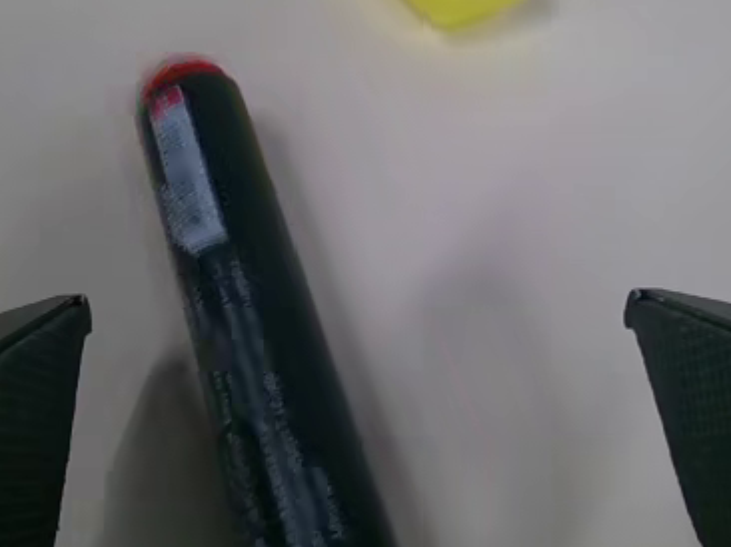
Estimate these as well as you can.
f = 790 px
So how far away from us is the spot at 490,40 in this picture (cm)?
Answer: 16.2 cm
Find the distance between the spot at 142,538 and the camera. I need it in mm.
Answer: 100 mm
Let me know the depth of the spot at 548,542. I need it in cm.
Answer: 10.6 cm
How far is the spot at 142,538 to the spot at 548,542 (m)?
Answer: 0.053 m
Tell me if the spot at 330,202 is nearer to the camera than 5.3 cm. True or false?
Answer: false
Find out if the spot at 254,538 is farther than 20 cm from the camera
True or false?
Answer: false
